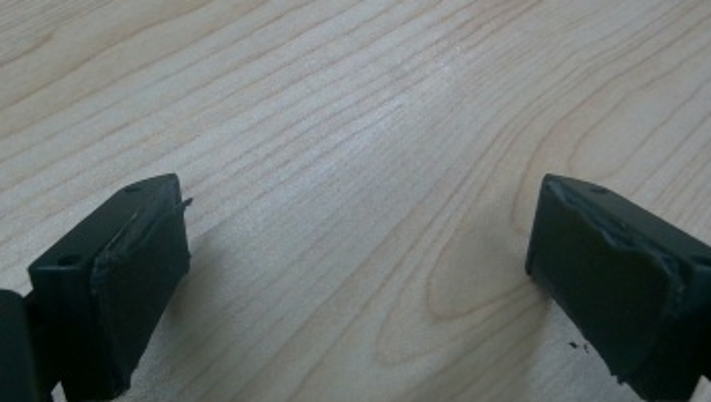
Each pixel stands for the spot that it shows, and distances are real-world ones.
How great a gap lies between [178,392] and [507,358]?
71 millimetres

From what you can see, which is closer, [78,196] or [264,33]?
[78,196]

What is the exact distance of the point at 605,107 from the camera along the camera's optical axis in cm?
12.7

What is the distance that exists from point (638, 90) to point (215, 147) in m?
0.118

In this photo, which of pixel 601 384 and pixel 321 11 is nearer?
pixel 601 384

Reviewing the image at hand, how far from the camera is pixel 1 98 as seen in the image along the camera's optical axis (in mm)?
118

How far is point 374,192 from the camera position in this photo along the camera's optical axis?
0.112 meters

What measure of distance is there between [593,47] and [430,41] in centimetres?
4.8

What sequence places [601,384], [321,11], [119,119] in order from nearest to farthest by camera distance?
[601,384]
[119,119]
[321,11]

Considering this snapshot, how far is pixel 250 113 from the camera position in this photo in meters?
0.120

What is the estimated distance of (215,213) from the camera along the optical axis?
10.8 centimetres

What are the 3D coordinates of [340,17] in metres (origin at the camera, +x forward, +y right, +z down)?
(0.136, -0.005, -0.056)

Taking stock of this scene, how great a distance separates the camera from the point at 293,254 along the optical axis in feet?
0.342

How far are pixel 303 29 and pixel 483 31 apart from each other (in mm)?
54

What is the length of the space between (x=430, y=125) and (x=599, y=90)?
0.165 feet

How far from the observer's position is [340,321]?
0.099 metres

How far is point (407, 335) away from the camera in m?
0.098

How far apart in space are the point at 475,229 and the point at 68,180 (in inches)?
4.07

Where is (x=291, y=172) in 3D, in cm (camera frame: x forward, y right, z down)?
(11.3, -1.7, -0.7)

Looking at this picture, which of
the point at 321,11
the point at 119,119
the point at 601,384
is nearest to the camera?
the point at 601,384

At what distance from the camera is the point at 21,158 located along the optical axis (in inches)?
4.35

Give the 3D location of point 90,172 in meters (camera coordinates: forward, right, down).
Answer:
(0.110, -0.069, -0.007)

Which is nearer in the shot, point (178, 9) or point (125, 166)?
point (125, 166)
